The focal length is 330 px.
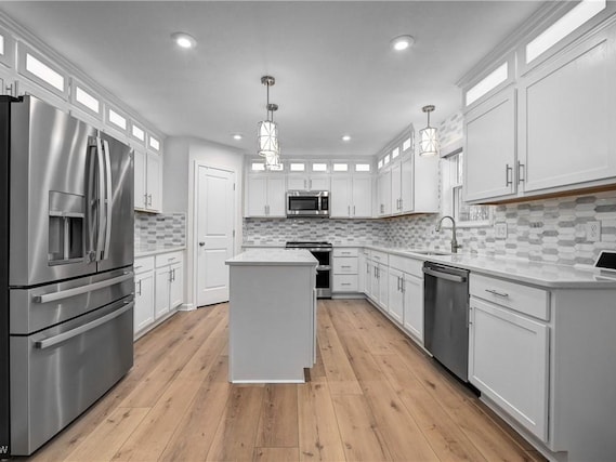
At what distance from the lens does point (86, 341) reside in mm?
1877

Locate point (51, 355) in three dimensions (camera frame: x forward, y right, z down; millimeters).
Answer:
(1624, -1313, 635)

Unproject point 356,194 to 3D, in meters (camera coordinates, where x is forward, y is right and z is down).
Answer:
(5.65, 0.82, -0.63)

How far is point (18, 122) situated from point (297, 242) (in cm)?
435

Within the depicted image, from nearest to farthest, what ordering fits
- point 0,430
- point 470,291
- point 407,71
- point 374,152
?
point 0,430, point 470,291, point 407,71, point 374,152

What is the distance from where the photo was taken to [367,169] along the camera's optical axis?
5.69 meters

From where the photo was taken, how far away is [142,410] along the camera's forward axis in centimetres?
198

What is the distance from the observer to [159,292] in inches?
145

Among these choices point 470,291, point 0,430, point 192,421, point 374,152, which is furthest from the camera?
point 374,152

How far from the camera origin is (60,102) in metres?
2.48

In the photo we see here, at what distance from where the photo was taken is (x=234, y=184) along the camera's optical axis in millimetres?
5215

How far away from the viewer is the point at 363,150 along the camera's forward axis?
5.40 meters

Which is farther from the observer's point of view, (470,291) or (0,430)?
(470,291)

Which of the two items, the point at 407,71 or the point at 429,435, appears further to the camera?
the point at 407,71

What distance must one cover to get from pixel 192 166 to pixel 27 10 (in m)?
2.72

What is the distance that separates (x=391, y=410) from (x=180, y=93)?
3.21 metres

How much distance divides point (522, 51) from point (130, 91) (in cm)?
324

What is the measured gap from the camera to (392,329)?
12.4ft

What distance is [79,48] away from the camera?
234 centimetres

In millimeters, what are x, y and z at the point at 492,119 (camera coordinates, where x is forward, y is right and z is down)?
(2452, 1333, -812)

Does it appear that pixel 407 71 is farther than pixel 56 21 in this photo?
Yes

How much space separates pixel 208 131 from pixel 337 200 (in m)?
2.37

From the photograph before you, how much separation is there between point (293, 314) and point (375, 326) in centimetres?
181
